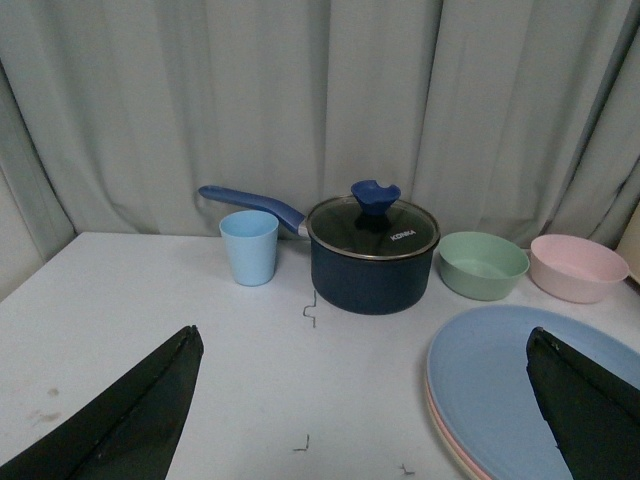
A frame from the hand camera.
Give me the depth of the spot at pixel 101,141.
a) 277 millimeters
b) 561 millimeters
b
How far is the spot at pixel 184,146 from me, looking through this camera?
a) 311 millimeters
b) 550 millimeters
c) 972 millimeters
b
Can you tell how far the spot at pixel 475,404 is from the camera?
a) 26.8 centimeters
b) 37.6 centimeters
b
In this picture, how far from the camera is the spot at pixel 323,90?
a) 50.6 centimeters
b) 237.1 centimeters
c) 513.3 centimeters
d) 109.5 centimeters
a
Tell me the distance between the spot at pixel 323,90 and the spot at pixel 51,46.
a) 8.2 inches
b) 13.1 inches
b
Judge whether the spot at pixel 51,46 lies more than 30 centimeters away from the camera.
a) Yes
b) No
a
